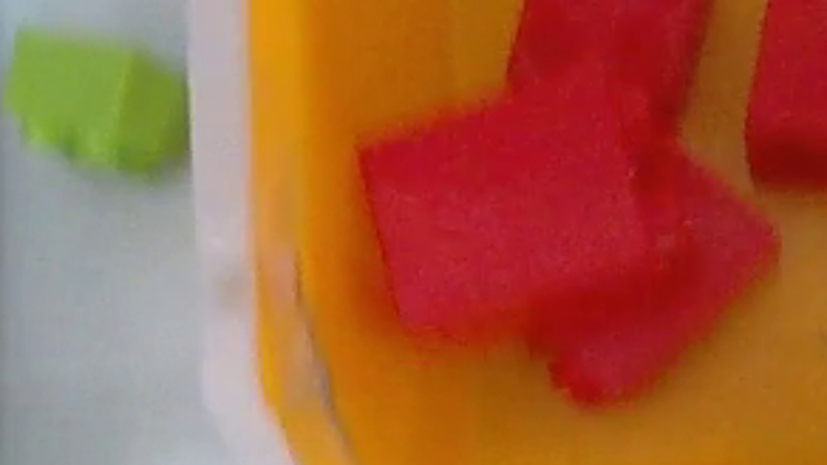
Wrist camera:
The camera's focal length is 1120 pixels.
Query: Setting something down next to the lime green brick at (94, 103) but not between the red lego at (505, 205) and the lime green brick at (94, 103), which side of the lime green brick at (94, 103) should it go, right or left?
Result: left
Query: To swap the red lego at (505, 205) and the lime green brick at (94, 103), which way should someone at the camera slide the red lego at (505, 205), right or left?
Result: left
